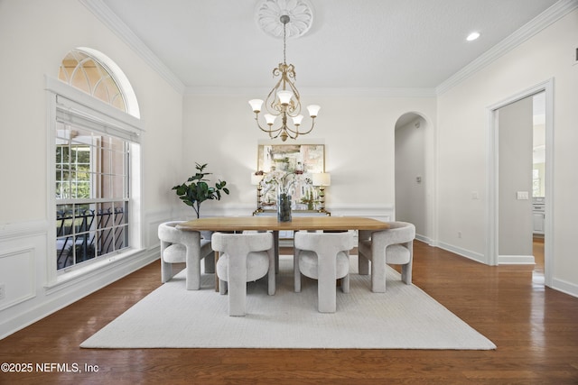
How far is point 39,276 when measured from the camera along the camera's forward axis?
2201 mm

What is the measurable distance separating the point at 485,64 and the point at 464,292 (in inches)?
133

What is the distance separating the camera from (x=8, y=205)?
197cm

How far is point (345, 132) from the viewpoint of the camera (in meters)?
5.13

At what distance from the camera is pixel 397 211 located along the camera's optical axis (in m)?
6.70

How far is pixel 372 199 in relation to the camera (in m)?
5.11

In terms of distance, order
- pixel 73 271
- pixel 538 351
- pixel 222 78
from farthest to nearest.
pixel 222 78
pixel 73 271
pixel 538 351

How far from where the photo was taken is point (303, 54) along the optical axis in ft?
12.5

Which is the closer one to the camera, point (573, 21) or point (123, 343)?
point (123, 343)

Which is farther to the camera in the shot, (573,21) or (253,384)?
(573,21)

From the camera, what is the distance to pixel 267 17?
2953 mm

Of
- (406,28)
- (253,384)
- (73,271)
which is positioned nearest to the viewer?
(253,384)

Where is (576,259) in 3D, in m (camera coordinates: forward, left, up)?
(2.69, -3.00, -0.70)

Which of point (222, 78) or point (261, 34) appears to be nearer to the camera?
point (261, 34)

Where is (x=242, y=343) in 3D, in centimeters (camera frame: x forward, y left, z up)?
(182, 33, -106)

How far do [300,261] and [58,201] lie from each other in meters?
2.44

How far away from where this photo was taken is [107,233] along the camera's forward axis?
3.43 metres

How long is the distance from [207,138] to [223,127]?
0.39 meters

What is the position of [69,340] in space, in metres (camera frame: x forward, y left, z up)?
(1.87, 1.59, -1.07)

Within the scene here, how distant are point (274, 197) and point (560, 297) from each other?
404cm

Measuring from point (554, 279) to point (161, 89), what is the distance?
5.87 metres

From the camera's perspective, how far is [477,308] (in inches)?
93.5

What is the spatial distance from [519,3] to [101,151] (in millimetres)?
5161
